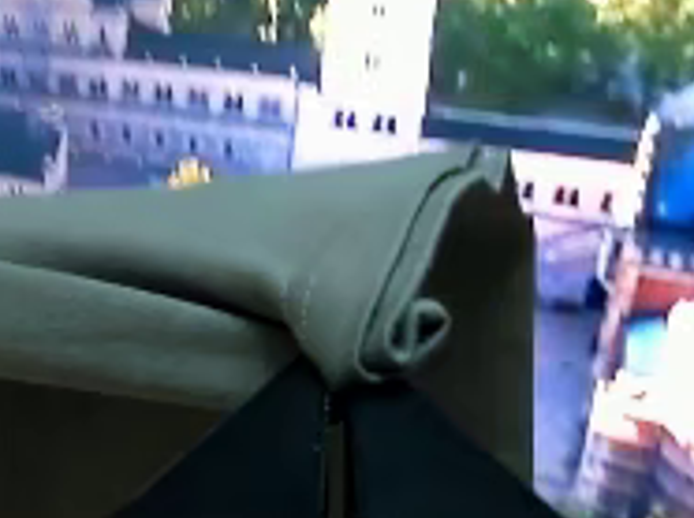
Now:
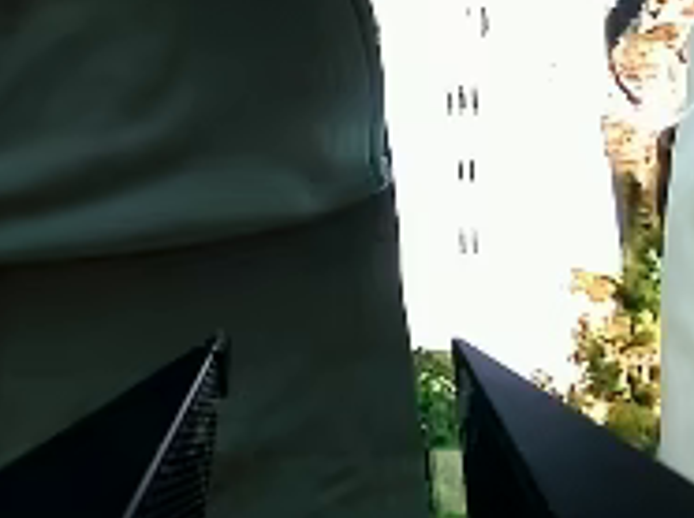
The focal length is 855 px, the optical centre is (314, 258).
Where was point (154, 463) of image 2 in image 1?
on the gripper
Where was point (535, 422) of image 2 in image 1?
on the gripper
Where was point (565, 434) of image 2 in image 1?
on the gripper
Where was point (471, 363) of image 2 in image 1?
on the gripper
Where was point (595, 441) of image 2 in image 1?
on the gripper
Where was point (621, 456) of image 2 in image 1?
on the gripper
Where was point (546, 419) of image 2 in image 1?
on the gripper
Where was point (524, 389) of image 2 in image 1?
on the gripper
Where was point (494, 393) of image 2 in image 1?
on the gripper
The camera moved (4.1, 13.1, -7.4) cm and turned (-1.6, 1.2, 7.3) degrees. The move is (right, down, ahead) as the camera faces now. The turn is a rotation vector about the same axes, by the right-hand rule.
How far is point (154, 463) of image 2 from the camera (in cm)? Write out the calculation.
Same point in image 1: it moves with the camera, so can't triangulate
Depth by eye ≈ 12.1 cm
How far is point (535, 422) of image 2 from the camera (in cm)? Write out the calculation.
Same point in image 1: it moves with the camera, so can't triangulate
Depth by eye ≈ 12.6 cm
